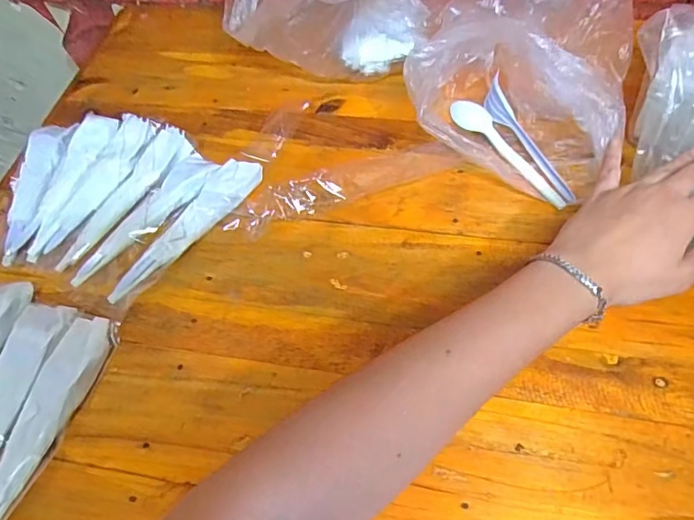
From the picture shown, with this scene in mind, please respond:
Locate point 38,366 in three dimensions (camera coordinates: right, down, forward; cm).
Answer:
(-21.4, 7.4, 34.2)

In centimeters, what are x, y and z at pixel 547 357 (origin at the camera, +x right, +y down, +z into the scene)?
(13.8, 6.7, 34.0)

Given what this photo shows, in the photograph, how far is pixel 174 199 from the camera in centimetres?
41.5

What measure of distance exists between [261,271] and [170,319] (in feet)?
0.25

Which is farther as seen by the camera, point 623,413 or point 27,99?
point 27,99

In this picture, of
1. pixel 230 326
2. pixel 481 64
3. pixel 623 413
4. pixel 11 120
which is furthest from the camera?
pixel 11 120

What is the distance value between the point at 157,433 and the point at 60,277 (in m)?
0.16

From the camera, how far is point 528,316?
271 mm

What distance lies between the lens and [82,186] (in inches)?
17.09

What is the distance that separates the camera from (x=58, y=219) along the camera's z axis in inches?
16.54

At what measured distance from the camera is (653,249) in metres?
0.30

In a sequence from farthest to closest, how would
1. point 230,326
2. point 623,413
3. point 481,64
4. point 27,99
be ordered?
point 27,99 → point 481,64 → point 230,326 → point 623,413

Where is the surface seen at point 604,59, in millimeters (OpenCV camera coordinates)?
(220, -171, 421)

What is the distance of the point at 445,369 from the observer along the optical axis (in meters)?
0.24

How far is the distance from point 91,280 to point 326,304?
0.19 m

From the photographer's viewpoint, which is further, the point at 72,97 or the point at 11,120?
the point at 11,120

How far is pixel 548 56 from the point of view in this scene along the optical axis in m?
0.38

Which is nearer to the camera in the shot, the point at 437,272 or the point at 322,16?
the point at 437,272

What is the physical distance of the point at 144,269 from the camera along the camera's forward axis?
390 millimetres

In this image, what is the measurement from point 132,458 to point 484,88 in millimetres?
433

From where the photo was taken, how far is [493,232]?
1.296 ft

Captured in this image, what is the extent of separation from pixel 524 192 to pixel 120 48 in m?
0.46

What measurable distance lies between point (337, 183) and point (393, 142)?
0.246ft
